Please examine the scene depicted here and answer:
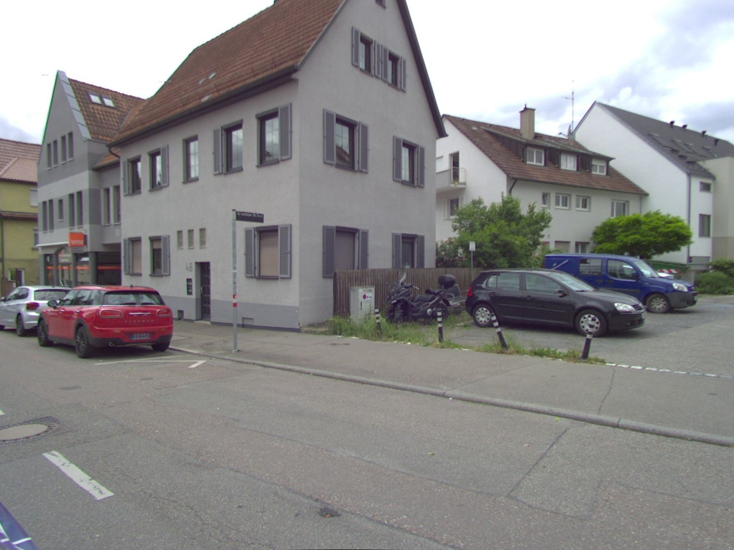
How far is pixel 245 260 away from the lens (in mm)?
13274

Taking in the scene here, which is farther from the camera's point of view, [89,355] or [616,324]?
[616,324]

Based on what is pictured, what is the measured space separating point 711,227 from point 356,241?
28859mm

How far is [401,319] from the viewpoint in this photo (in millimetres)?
12044

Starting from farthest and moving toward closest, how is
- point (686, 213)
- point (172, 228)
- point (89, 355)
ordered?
point (686, 213) → point (172, 228) → point (89, 355)

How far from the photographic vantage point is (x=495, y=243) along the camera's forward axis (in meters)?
17.6

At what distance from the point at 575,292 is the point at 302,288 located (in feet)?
21.6

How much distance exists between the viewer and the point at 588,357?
769cm

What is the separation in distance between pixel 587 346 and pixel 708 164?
30.1 meters

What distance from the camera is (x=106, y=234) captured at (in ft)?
68.6

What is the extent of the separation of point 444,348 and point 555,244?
68.2 ft

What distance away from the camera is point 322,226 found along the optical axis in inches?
494

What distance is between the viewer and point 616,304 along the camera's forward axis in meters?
10.00

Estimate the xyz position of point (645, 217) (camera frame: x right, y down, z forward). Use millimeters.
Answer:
(15535, -3156, 26294)

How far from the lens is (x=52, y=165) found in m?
23.9

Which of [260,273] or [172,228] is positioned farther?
[172,228]

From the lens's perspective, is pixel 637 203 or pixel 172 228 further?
pixel 637 203

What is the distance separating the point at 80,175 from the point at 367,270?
1715cm

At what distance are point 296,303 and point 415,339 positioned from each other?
3.57 meters

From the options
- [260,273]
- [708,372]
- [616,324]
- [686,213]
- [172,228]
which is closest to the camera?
[708,372]

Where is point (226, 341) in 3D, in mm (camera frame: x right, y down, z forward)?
(-3391, 1554, 10881)

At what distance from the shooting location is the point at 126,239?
1804 centimetres

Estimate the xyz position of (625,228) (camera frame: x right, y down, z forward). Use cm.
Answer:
(1433, -253, 2609)
